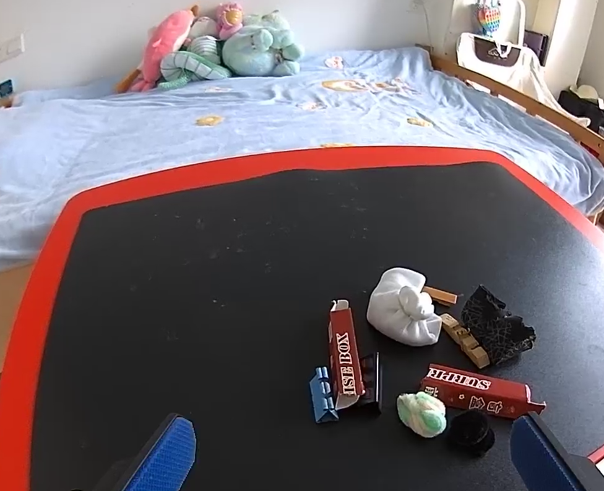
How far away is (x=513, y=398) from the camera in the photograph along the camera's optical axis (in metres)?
0.218

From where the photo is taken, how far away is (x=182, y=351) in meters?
0.275

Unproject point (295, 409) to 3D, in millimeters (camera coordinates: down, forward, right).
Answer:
(108, 237, -6)

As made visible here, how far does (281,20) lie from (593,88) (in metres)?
1.760

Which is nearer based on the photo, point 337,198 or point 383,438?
point 383,438

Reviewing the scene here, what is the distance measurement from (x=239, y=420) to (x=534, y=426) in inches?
7.69

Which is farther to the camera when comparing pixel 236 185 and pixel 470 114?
pixel 470 114

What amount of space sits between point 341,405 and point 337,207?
0.259 m

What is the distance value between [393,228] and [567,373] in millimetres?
232

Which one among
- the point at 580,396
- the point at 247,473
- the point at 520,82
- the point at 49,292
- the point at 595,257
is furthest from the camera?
the point at 520,82

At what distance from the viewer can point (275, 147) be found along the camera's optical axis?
29.10 inches

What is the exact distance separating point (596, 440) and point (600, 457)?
0.047 ft

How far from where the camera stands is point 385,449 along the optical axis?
0.692 feet

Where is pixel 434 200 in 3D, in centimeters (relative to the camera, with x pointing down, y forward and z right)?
(-6.0, 46.1, 16.4)

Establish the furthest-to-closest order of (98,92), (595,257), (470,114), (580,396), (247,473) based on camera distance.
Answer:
(98,92) → (470,114) → (595,257) → (580,396) → (247,473)

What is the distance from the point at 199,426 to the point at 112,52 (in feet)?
5.281

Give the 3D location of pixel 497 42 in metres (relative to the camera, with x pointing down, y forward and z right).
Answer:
(-0.986, 1.418, 0.840)

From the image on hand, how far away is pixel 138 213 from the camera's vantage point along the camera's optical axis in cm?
43.7

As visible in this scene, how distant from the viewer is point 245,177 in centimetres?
50.1

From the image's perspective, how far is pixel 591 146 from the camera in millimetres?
834

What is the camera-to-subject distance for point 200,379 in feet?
0.838

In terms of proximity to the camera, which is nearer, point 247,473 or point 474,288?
point 247,473

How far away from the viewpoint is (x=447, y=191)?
48.5 centimetres
